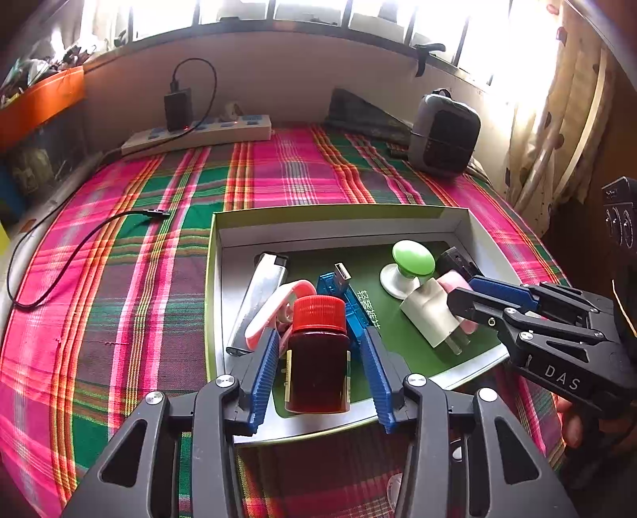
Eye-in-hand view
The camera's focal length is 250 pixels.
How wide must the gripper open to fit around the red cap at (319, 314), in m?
Around 0.017 m

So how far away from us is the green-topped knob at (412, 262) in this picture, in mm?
Around 160 mm

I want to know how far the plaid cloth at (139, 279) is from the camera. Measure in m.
Around 0.157 m

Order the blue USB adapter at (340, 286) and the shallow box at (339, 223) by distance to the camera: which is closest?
The blue USB adapter

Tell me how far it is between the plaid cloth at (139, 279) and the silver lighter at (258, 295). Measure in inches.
Around 4.1 in

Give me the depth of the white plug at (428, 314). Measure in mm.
Around 149 mm

